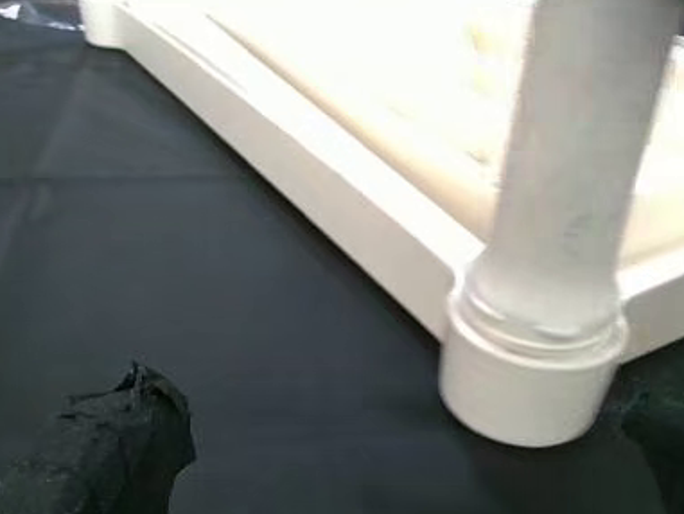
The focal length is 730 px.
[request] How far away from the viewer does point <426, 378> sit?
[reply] Roughly 24.0 centimetres from the viewpoint.
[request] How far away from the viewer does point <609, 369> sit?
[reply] Roughly 20.3 centimetres from the viewpoint.
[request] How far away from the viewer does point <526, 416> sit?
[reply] Roughly 20.7 centimetres from the viewpoint.
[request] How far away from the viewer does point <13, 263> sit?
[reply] Roughly 29.6 centimetres from the viewpoint.
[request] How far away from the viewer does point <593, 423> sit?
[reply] Roughly 22.1 centimetres from the viewpoint.
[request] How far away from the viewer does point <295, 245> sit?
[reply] Roughly 31.5 centimetres from the viewpoint.
